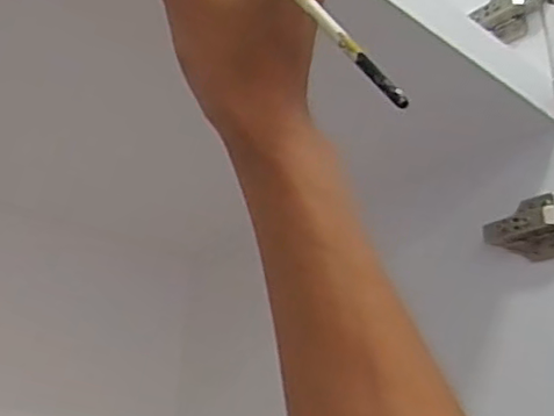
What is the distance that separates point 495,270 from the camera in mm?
608

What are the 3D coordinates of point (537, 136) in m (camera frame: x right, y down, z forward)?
(0.223, -0.061, 0.606)

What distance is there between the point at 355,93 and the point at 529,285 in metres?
0.253

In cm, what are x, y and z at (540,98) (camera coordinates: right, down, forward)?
(22.6, -9.4, 60.7)

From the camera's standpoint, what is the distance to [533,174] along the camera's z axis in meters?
0.604

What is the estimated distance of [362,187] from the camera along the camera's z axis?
70.1 cm

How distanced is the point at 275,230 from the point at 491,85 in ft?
1.392

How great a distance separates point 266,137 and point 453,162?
1.344 feet

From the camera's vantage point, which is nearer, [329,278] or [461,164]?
[329,278]

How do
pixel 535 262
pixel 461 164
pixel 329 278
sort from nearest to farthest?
pixel 329 278
pixel 535 262
pixel 461 164

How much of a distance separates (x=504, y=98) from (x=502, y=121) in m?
0.021

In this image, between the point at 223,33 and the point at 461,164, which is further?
the point at 461,164

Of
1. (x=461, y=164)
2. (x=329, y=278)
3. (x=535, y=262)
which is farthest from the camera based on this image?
(x=461, y=164)

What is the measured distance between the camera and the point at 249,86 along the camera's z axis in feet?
0.942

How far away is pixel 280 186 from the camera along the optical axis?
278mm

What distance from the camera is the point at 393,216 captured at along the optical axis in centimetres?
68.2

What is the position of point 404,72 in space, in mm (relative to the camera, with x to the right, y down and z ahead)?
(125, -132, 684)

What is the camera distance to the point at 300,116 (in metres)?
0.298

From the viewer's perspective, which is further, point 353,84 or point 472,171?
point 353,84

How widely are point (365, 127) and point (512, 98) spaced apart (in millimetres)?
145

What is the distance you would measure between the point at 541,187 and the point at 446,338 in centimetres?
15.4

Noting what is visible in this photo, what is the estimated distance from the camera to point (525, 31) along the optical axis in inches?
25.42

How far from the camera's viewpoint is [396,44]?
687 mm
